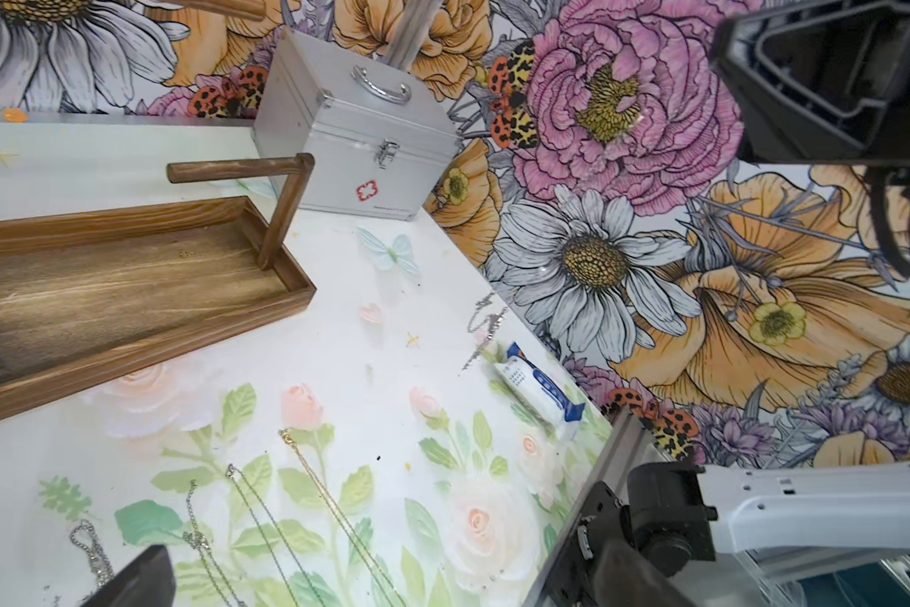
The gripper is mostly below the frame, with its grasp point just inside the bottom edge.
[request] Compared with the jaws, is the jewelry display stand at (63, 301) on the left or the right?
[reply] left
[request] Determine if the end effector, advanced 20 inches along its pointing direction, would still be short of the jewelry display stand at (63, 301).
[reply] nope
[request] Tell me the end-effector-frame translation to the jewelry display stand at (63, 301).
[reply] left by 11.5 inches / down by 2.7 inches / forward by 11.5 inches
